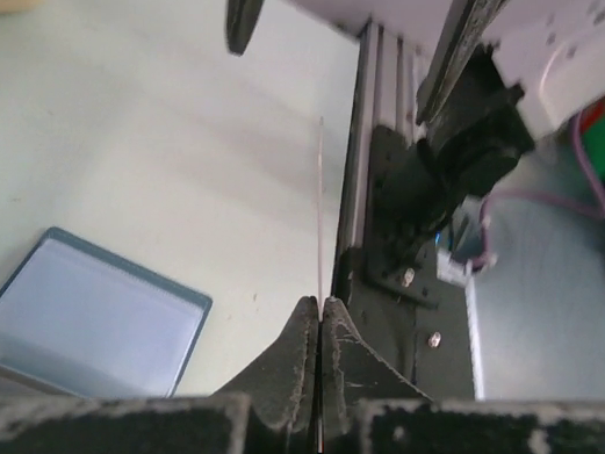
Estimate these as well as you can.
**What is the distance between the camera and pixel column 526, row 214? Measure in mm. Digits only.**
570

**What is the distance between the camera and pixel column 589, row 352? Measure in mm. Digits only.**
476

**What is the distance between the camera and pixel column 124, row 64? Measure in mm. Digits only.**
402

**What is the distance between the camera and pixel column 251, row 345? Measure in mm. Digits only.**
316

**What is the distance between the camera and pixel column 276, row 40? Measure in mm. Digits only.**
526

**What is the distance between the camera and pixel column 566, row 89? Measure in mm. Digits only.**
327

